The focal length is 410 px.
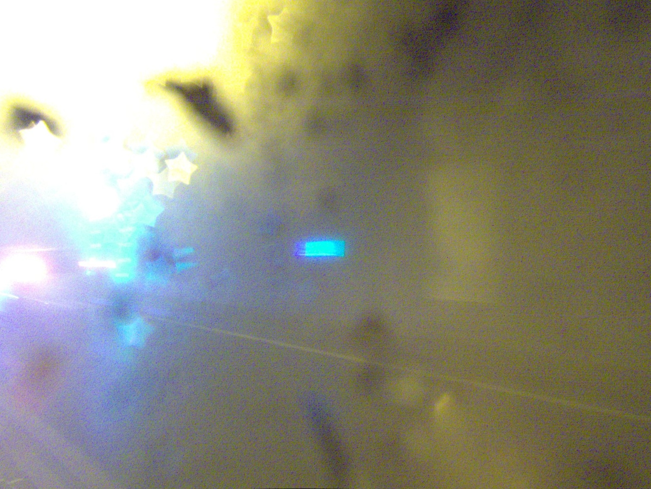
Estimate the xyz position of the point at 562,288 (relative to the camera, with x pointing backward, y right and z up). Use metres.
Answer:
(-5.44, 3.06, -0.55)

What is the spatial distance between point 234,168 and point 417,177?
183 inches

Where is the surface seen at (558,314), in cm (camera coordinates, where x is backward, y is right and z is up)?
(-544, 301, -88)

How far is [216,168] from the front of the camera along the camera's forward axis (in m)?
9.88

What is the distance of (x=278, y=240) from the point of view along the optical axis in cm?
872

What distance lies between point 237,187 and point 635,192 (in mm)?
7357

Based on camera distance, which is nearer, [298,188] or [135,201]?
[298,188]

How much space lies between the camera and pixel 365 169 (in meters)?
7.36

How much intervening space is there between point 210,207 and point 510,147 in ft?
23.2

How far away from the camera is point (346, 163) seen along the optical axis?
24.8 feet

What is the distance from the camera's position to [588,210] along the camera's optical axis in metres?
5.34

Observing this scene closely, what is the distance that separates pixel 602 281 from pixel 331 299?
4.16 meters

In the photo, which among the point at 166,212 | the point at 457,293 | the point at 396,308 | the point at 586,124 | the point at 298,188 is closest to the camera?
the point at 586,124

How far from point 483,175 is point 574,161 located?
1.13m

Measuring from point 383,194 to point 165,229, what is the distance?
7.30 meters

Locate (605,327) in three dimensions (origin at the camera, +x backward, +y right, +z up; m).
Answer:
(-5.09, 3.37, -0.96)

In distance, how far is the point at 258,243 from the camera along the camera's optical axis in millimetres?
9187

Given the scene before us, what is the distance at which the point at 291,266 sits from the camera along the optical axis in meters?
8.42

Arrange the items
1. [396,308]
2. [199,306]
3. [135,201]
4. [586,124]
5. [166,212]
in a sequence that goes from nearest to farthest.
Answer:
1. [586,124]
2. [396,308]
3. [199,306]
4. [166,212]
5. [135,201]

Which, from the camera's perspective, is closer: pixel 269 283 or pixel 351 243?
pixel 351 243

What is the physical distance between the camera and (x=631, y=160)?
5.05m

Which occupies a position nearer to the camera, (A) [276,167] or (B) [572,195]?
(B) [572,195]

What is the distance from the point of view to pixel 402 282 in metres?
6.86
